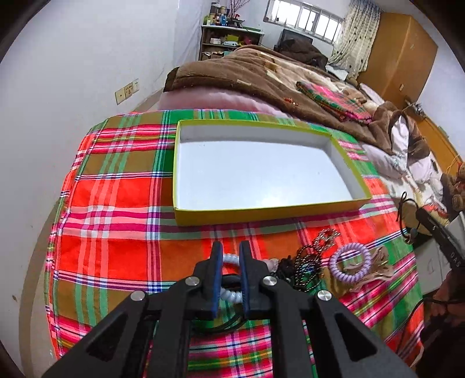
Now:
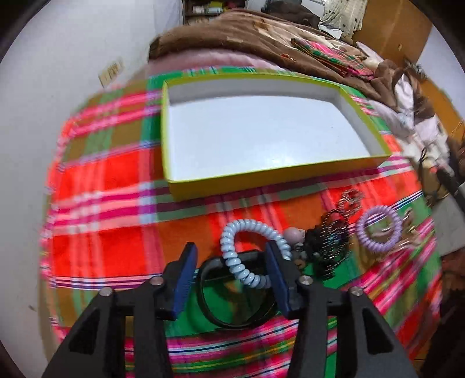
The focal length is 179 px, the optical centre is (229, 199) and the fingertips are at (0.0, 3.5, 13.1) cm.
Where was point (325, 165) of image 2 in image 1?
[306, 207]
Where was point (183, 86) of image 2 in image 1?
[194, 127]
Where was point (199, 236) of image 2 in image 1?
[192, 255]
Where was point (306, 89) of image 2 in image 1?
[300, 138]
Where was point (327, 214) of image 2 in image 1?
[302, 248]
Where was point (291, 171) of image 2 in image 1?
[275, 211]
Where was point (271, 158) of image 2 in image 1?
[260, 199]
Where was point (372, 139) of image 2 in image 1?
[355, 183]
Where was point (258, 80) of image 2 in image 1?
[260, 127]
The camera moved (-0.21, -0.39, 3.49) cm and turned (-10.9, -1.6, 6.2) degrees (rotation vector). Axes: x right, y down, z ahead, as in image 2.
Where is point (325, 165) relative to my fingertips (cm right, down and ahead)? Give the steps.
Match in image 1: (306, 207)
Lens distortion: too large to triangulate
Depth ≈ 14.6 cm
Right of the camera ≈ 8.8 cm
Down from the camera ≈ -3.1 cm
Offset = (right, down, depth) - fingertips = (8.8, -3.1, 14.6) - (0.0, 3.5, 13.1) = (8.8, -6.6, 1.5) cm
If I closed now, would that point be between the fingertips? no
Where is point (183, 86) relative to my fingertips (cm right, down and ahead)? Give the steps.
Match in image 1: (194, 127)
Lens distortion: too large to triangulate
Depth ≈ 18.6 cm
Right of the camera ≈ -5.7 cm
Down from the camera ≈ -14.2 cm
Offset = (right, down, depth) - fingertips = (-5.7, -14.2, 18.6) - (0.0, 3.5, 13.1) = (-5.7, -17.7, 5.5) cm
If I closed now, would that point be between the fingertips? no
